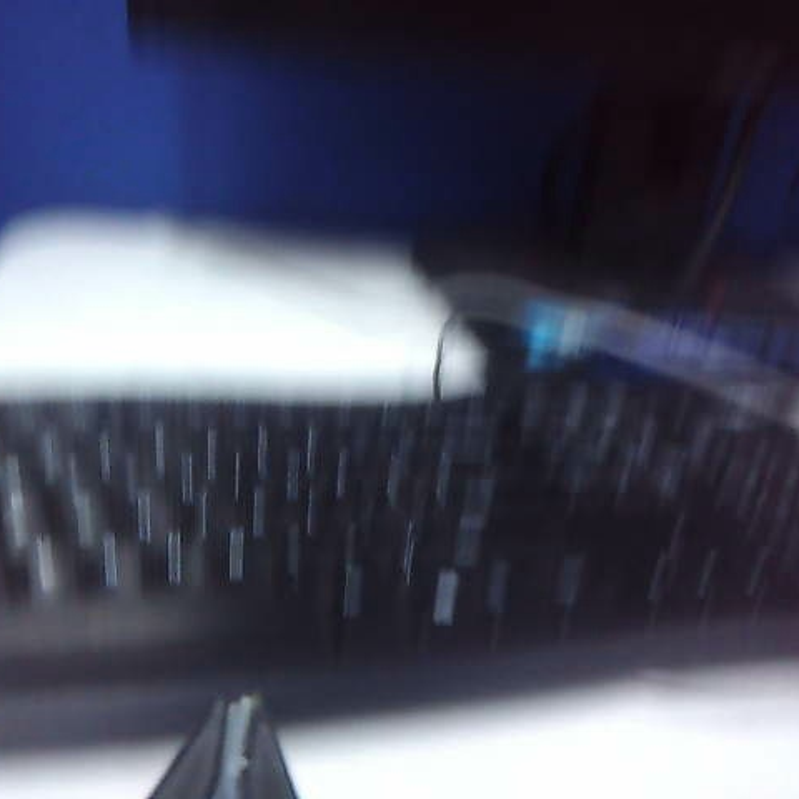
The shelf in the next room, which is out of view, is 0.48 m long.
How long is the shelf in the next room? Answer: The shelf in the next room is 0.48 m long.
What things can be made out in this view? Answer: Black keyboard, white surfaces, blue background, gripper tip
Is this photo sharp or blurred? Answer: The photo is heavily blurred, with streaks from motion.
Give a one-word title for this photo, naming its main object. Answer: Keyboard
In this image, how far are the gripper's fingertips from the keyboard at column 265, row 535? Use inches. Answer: 6.0
